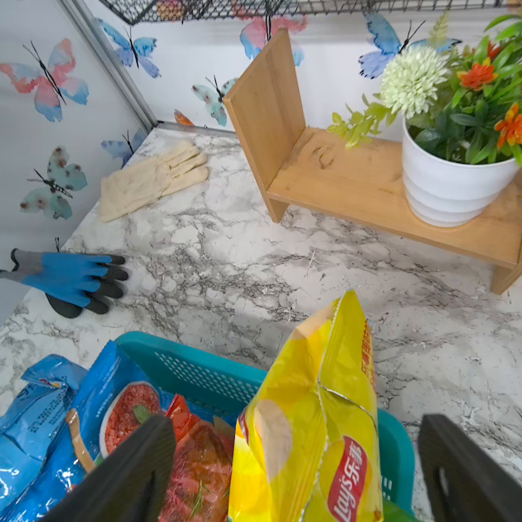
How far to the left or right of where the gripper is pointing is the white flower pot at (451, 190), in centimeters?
16.5 centimeters to the right
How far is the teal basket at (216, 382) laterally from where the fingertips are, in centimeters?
8.9 centimeters to the left
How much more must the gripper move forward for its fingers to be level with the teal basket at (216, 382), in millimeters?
Roughly 199 millimeters
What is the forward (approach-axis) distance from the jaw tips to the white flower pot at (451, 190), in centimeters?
Roughly 24.6 centimeters
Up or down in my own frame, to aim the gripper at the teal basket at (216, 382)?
Down
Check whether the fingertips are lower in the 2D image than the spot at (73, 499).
No
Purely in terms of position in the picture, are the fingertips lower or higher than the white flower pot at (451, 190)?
Lower
